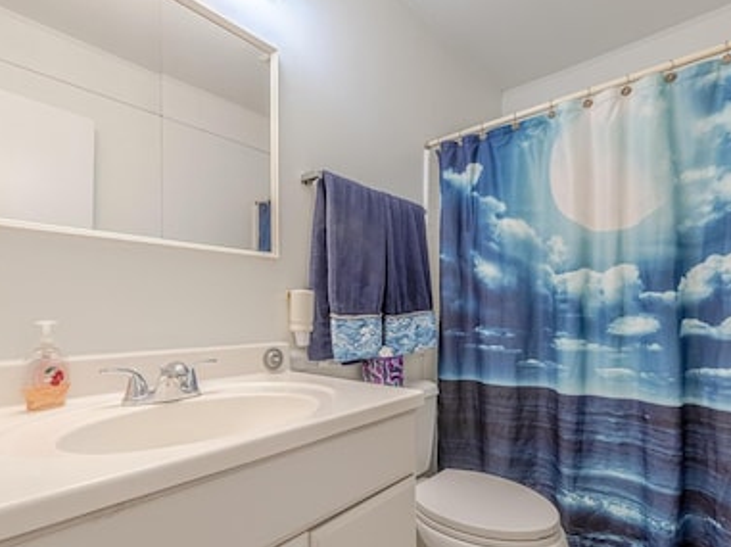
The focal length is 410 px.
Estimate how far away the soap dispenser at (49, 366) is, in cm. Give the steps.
Edges: (45, 320), (44, 410)
Real size ≈ 16.0 cm
Apparent size = sqrt((45 - 44)^2 + (410 - 320)^2) = 90 px
Depth = focal length * real size / apparent size = 410 * 16.0 / 90 = 72.9 cm
